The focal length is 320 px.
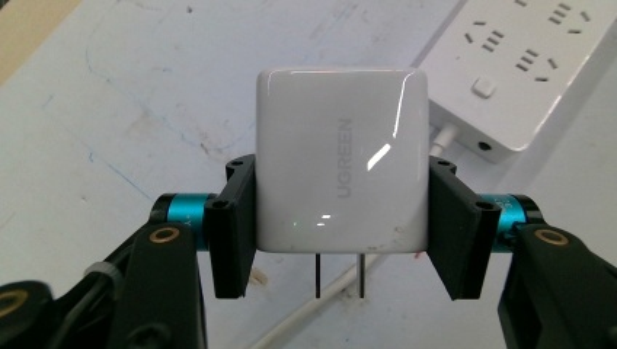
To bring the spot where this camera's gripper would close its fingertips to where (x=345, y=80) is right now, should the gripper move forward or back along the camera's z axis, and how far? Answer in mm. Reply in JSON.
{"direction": "back", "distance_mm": 40}

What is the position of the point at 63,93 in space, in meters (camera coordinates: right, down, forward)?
(-0.212, -0.070, 0.271)

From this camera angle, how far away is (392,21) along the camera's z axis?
255 mm

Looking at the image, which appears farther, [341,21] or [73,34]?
[73,34]

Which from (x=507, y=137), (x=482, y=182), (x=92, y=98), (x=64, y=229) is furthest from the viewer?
(x=92, y=98)

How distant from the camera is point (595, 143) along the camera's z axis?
0.222 metres

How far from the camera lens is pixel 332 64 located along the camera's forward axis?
0.828 feet

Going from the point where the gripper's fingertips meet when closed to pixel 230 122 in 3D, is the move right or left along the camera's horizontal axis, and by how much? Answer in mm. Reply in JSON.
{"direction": "left", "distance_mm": 71}

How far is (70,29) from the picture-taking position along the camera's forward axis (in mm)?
284

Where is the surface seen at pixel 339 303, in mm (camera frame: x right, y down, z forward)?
(21, 88, 216)

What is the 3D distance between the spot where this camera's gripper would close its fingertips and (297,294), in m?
0.131

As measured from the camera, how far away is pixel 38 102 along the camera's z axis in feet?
0.890

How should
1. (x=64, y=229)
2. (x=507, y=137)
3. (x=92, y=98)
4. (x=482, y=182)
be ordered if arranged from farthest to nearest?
(x=92, y=98)
(x=64, y=229)
(x=482, y=182)
(x=507, y=137)

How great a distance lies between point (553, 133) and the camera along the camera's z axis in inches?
8.90

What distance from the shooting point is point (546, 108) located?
0.661 ft

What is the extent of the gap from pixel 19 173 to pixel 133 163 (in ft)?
0.326

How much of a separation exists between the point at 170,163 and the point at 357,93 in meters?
0.212

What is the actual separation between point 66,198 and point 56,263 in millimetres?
51

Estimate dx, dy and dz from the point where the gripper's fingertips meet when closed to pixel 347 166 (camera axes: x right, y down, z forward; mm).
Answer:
(-1, -9, -40)

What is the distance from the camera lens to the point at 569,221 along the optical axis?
21.3 centimetres

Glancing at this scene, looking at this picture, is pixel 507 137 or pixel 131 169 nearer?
pixel 507 137

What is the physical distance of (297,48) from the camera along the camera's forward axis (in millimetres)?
258

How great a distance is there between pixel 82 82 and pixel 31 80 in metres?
0.049

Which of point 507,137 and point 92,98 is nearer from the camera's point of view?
point 507,137

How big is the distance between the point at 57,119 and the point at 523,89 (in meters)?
0.359

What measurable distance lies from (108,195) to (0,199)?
3.67 inches

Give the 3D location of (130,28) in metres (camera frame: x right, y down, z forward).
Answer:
(-0.158, -0.130, 0.278)
